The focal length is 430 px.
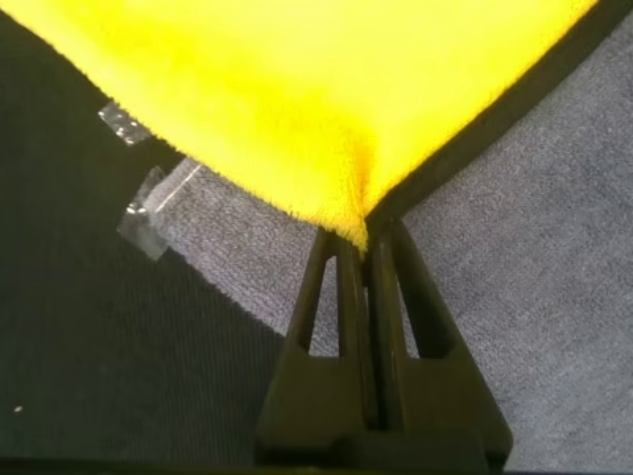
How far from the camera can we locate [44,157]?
14.0 cm

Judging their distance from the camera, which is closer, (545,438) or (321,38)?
(321,38)

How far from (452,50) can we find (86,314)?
15.2 centimetres

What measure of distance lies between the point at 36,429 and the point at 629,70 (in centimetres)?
24.4

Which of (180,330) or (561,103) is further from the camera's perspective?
(180,330)

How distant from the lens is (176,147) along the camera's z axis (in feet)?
0.451

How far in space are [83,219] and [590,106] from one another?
0.556 feet

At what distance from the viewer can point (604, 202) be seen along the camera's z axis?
14.1 centimetres

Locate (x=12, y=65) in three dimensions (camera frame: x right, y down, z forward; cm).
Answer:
(-9.4, -5.3, 13.3)

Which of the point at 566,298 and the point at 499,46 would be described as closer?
the point at 499,46

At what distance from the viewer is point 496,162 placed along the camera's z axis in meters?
0.137

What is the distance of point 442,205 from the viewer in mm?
141

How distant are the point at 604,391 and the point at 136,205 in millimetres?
188

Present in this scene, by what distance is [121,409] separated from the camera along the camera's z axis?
0.539 feet

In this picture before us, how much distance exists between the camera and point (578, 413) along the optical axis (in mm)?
165

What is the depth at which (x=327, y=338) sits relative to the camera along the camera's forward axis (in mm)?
149

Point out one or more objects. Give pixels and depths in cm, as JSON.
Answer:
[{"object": "yellow cloth", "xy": [301, 93], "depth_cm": 13.5}, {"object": "grey towel", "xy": [591, 264], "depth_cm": 14.7}]

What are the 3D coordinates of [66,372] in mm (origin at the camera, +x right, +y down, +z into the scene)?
(-93, 51, 160)
